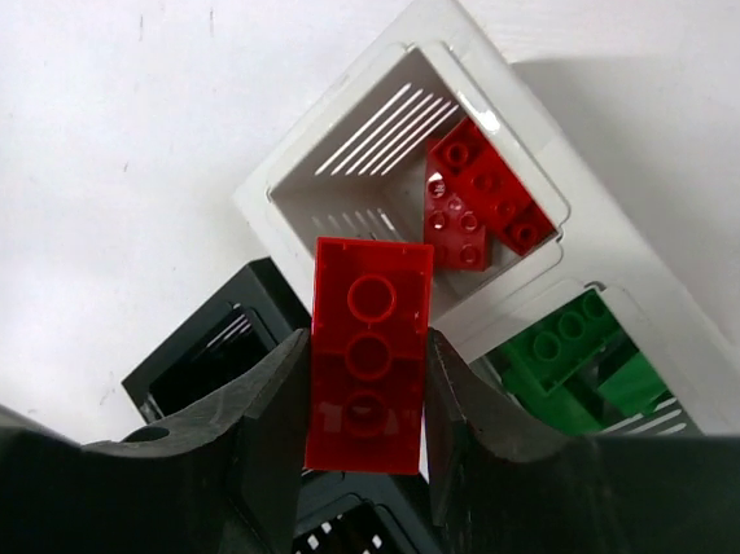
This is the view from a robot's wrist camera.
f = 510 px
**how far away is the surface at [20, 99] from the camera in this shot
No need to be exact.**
Maybe 44 cm.

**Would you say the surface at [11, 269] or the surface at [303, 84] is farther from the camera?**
The surface at [11, 269] is more distant.

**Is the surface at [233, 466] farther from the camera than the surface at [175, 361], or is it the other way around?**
The surface at [175, 361] is further away.

